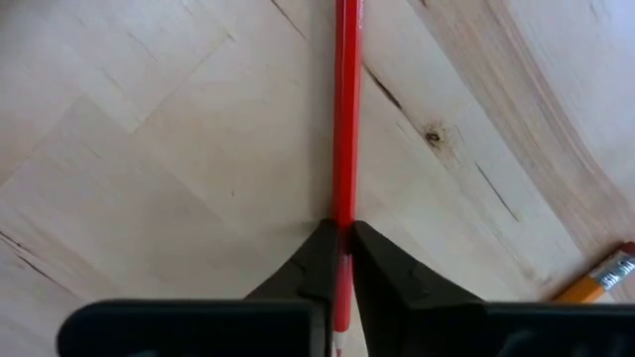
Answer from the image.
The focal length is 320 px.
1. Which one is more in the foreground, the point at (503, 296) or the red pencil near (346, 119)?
the red pencil near (346, 119)
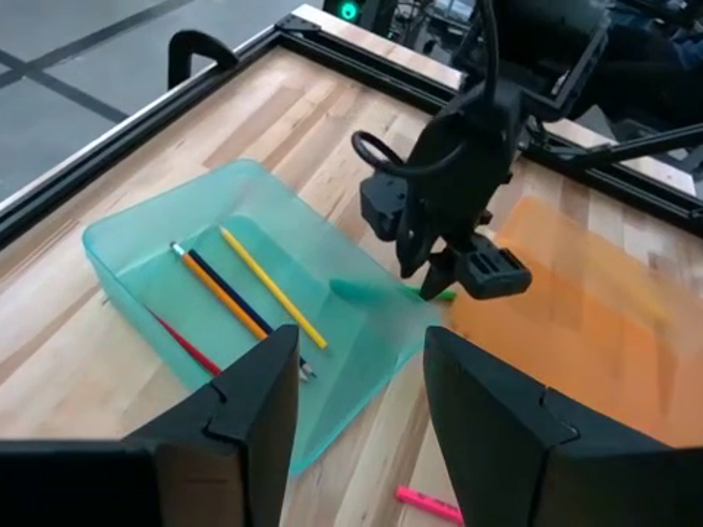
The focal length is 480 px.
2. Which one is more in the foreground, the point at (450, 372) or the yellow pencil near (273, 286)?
the point at (450, 372)
